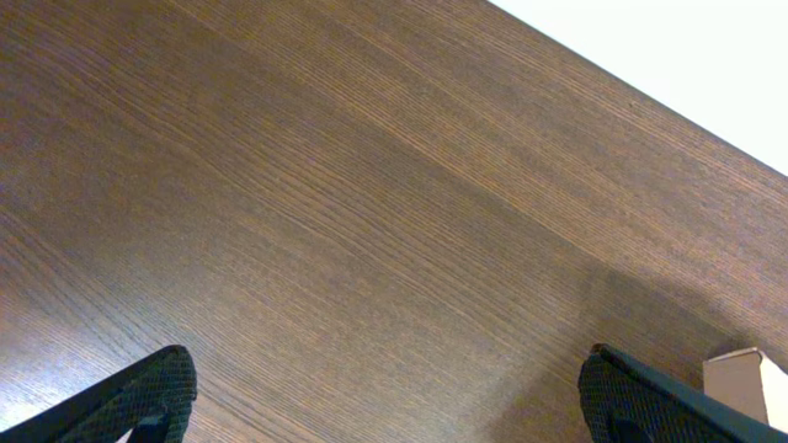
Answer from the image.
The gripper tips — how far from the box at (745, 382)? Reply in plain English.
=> The box lies roughly 357 mm from the fingertips.
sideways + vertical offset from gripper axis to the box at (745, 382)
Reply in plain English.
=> Move the gripper 272 mm to the right and 174 mm down.
